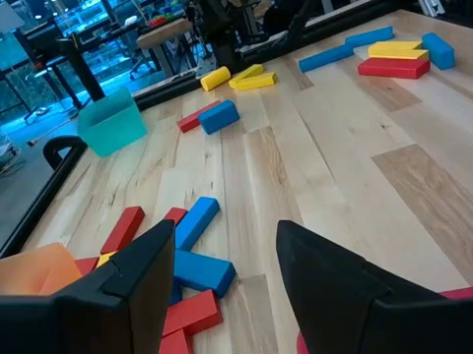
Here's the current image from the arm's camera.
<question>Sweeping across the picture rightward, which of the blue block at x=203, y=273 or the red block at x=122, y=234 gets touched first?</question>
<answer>the red block</answer>
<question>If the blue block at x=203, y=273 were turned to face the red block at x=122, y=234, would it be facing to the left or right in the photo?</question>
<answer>left</answer>
